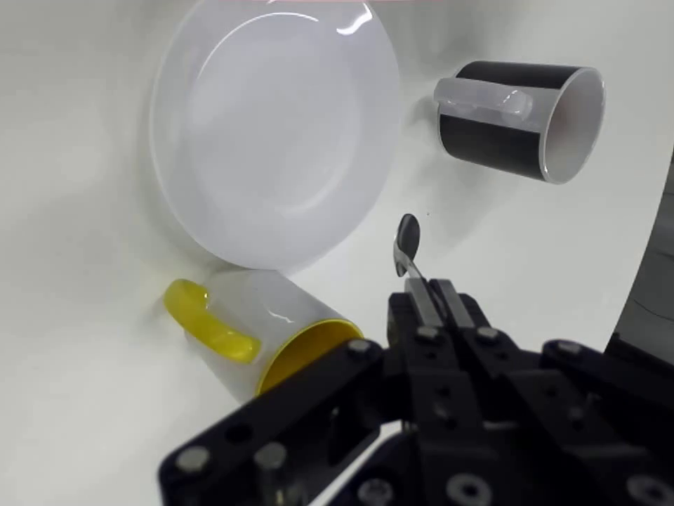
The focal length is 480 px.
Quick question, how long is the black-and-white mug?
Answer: Around 13.2 cm
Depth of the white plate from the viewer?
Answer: Around 30.9 cm
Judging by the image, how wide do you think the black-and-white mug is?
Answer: Around 8.5 cm
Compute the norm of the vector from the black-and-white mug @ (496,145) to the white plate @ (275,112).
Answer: Around 17.9 cm
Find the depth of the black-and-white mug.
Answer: Around 37.7 cm
